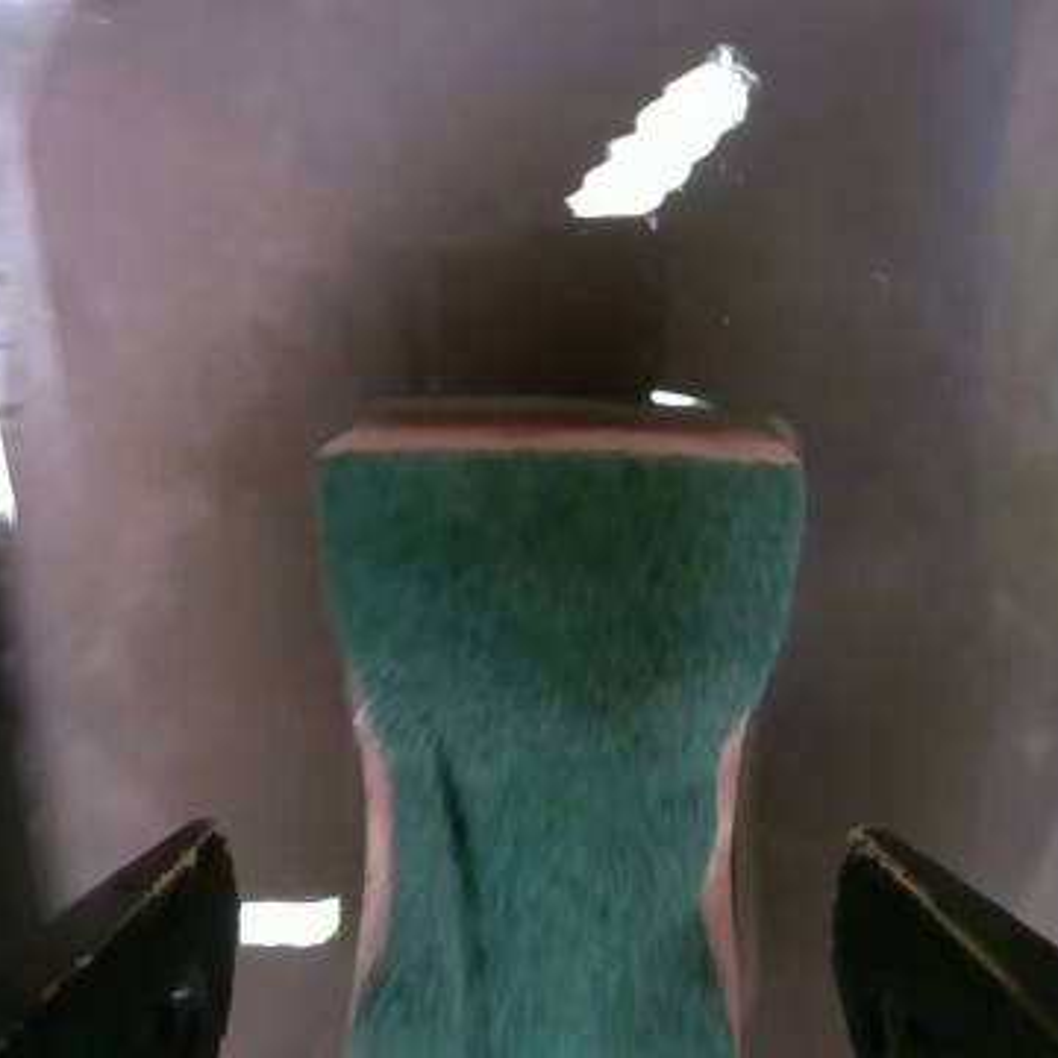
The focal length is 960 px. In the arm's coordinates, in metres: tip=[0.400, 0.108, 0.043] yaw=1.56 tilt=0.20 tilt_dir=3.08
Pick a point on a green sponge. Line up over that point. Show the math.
Green sponge: pixel (562, 545)
Spot straight below the gripper: (530, 815)
Gap right in the image ≈ 0.003 m
Gap up in the image ≈ 0.032 m
Image right, in the arm's axes = (cos(yaw), sin(yaw)) = (cos(1.56), sin(1.56)) = (0.011, 1.000)
Image up, in the arm's axes = (-sin(yaw), cos(yaw)) = (-1.000, 0.011)
Move = gap right × image right + gap up × image up = 0.003 × (0.011, 1.000) + 0.032 × (-1.000, 0.011) = (-0.032, 0.003) m
New position = tip + move = (0.400, 0.108) + (-0.032, 0.003) = (0.368, 0.111) m
Length of the move = √((-0.032)² + 0.003²) = 0.032 m
Lined up to begin with (within 0.02 m)? 0.032 ≥ 0.02, so no
